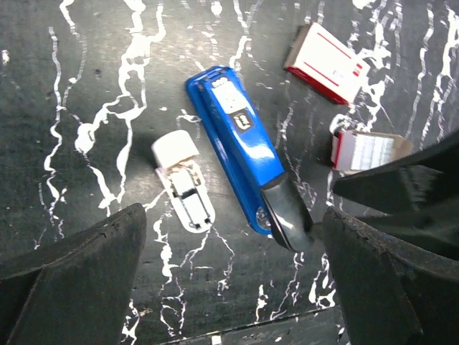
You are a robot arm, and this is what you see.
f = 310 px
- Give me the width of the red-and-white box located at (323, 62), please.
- roughly 4.2 centimetres
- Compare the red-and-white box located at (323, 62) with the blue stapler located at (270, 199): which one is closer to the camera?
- the blue stapler
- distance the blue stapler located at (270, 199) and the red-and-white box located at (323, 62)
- roughly 12.3 centimetres
